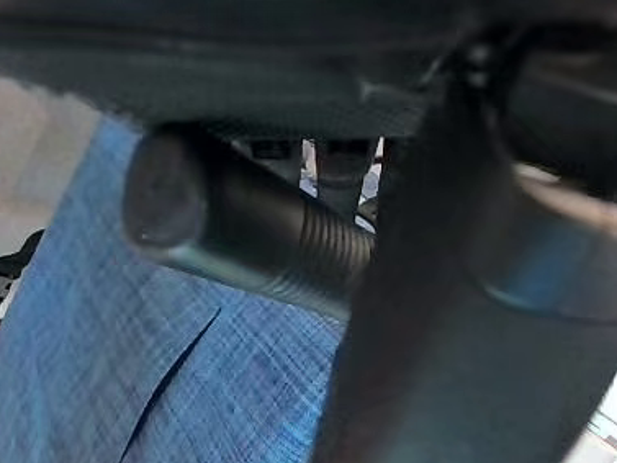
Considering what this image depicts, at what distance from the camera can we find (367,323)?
0.054 m

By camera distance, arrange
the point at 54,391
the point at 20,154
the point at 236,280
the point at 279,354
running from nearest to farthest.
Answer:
1. the point at 236,280
2. the point at 279,354
3. the point at 54,391
4. the point at 20,154

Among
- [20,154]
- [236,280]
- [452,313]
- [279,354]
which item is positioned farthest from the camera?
[20,154]

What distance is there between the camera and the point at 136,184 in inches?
2.93

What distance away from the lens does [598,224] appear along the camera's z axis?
43 mm

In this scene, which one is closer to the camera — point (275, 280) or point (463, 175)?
point (463, 175)

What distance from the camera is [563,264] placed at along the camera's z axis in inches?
1.69

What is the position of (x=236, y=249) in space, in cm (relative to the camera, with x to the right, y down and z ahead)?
(-1.1, 0.3, 7.6)

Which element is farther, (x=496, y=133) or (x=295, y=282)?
(x=295, y=282)

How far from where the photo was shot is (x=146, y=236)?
0.237 ft

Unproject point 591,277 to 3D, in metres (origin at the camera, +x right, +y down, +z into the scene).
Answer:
(0.025, 0.004, 0.043)

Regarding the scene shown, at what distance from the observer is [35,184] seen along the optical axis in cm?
82.3

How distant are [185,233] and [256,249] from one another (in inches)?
0.48

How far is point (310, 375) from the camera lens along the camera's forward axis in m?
0.212

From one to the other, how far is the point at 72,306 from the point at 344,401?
13.59 inches

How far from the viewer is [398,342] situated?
49mm

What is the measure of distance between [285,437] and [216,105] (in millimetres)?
177

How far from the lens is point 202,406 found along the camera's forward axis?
24.1 cm

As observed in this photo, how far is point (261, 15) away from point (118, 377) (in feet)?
0.935

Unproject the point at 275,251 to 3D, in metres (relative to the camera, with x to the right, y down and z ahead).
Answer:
(-0.005, 0.003, 0.081)

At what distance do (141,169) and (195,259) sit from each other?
0.049 ft

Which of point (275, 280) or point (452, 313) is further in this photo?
point (275, 280)
